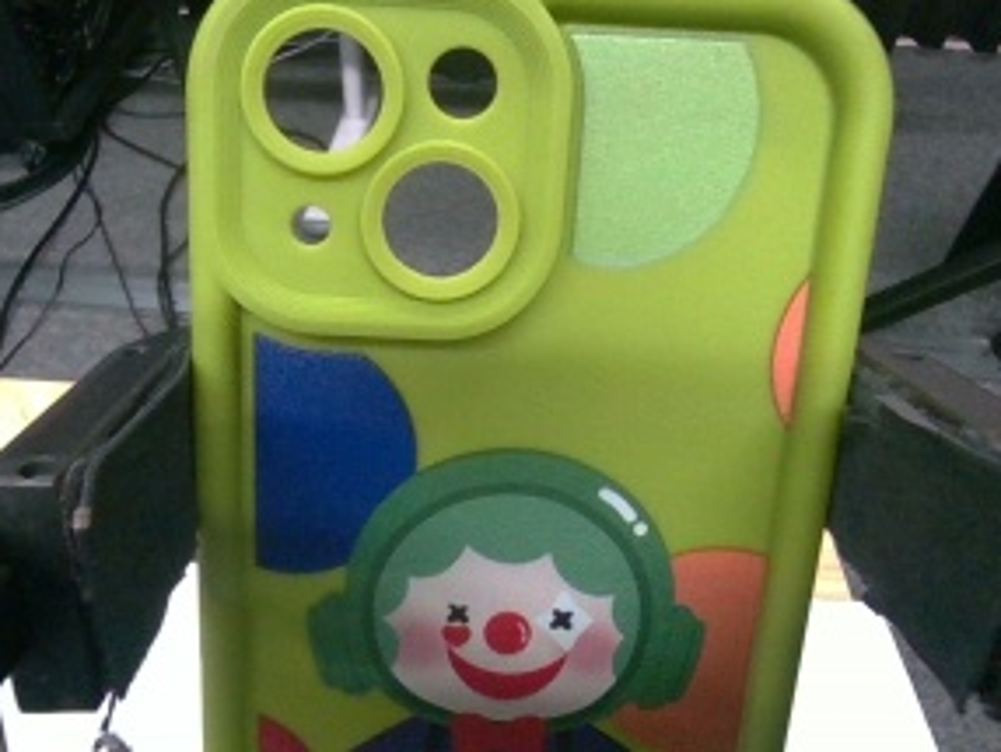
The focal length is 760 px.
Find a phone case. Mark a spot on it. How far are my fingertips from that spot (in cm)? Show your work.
Where the fingertips would meet: at (489, 388), depth: about 11.2 cm
Phone case: at (530, 285), depth: about 7.7 cm
Forward = object depth - fingertip depth = 7.7 - 11.2 = -3.5 cm
Right of the fingertips: about 0.1 cm
Down from the fingertips: about -1.3 cm
Total distance = sqrt(forward^2 + right^2 + down^2) = sqrt((-3.5)^2 + 0.1^2 + (-1.3)^2) = 3.7 cm
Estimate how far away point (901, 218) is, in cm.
146.6
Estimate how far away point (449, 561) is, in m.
0.084
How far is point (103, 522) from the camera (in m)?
0.066
